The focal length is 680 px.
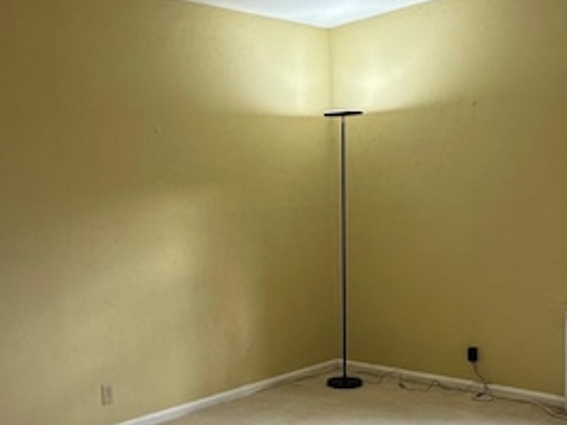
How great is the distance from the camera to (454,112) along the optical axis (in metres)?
4.38

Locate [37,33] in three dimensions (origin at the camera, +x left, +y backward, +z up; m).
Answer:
(1.20, -3.34, 0.86)

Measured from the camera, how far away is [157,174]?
3875 mm

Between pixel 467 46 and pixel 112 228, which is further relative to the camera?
pixel 467 46

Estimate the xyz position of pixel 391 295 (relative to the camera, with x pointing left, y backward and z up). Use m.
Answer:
(-0.72, -4.68, -0.58)

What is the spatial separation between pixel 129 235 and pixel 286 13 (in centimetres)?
177

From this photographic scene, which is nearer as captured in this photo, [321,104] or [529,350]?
[529,350]

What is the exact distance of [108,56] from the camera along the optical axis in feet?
11.9

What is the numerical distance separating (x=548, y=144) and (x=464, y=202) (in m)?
0.58

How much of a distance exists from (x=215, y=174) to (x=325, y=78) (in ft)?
4.09

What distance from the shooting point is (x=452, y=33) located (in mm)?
4373

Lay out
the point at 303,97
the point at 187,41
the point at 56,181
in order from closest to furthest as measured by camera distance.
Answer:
the point at 56,181 → the point at 187,41 → the point at 303,97

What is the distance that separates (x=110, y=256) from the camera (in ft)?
11.9

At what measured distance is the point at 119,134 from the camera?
3.68 m

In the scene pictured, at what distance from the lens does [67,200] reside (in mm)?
3444

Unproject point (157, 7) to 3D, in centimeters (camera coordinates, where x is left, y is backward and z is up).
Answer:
(71, -389, 111)

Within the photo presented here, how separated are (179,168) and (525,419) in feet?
7.84

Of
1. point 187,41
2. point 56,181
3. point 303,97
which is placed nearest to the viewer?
point 56,181

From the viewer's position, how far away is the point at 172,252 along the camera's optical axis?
3935mm

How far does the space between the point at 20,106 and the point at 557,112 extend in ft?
9.26

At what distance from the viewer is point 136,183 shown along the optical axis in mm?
3760

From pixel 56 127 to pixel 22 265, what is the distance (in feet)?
2.33

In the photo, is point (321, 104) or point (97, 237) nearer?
point (97, 237)
